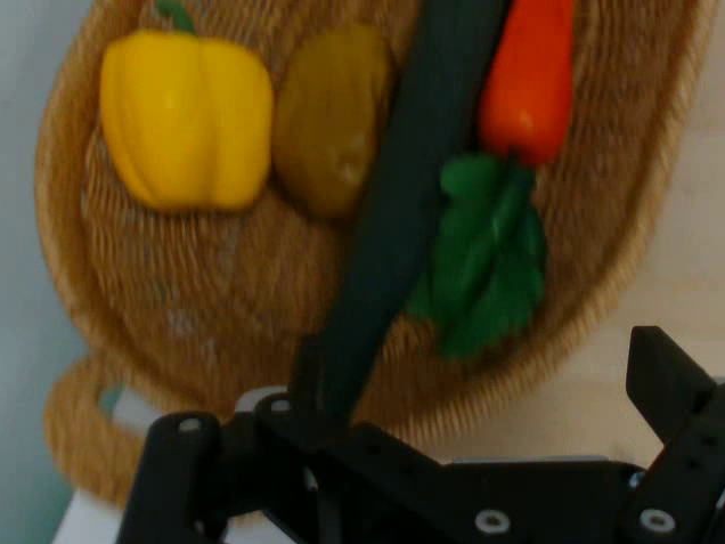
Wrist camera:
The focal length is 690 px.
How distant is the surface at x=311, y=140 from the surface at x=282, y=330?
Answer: approximately 9.4 cm
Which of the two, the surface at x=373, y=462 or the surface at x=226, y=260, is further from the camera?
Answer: the surface at x=226, y=260
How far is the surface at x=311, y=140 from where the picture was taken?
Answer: approximately 29.7 cm
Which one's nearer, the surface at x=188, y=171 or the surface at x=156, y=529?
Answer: the surface at x=156, y=529
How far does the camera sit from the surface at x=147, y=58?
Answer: approximately 29.6 cm
